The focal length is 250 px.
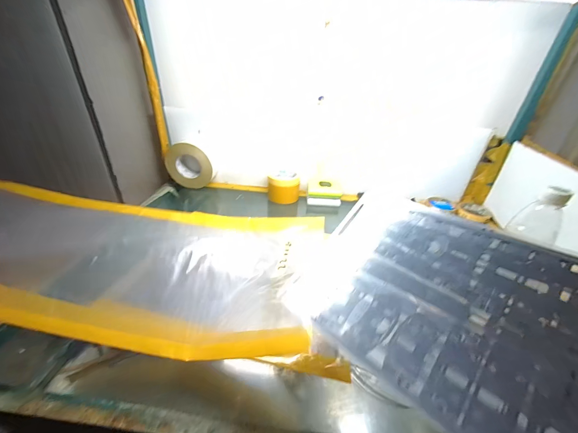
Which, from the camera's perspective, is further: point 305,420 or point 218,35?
point 218,35

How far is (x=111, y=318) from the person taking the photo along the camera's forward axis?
1.122 ft

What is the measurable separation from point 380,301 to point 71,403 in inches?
15.23

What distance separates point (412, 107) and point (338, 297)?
0.660m

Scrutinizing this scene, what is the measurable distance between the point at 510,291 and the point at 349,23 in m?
0.738

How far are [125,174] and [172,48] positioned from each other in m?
0.487

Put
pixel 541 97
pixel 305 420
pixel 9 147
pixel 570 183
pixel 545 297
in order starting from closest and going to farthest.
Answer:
pixel 545 297 → pixel 305 420 → pixel 570 183 → pixel 541 97 → pixel 9 147

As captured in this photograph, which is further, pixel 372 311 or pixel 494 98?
pixel 494 98

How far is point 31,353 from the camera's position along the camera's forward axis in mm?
455

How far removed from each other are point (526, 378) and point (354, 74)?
0.770 metres

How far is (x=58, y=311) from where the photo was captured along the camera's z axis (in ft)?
1.032

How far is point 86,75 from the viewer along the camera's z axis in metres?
0.771

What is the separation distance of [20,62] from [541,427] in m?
1.897

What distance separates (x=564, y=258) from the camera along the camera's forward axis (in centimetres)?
26.3

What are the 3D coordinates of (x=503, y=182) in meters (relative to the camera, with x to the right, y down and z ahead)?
(0.614, -0.099, 0.718)

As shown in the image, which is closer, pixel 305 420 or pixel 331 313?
pixel 331 313

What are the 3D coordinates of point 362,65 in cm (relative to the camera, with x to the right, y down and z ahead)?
(21.4, -44.1, 73.0)

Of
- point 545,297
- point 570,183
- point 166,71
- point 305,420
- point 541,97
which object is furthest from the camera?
point 166,71

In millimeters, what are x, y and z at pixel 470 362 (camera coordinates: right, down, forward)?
(169, 136, 234)

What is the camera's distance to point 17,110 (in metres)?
1.081

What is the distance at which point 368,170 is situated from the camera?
847 millimetres

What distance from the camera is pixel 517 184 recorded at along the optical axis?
0.663 m

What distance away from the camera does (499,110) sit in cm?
67.5
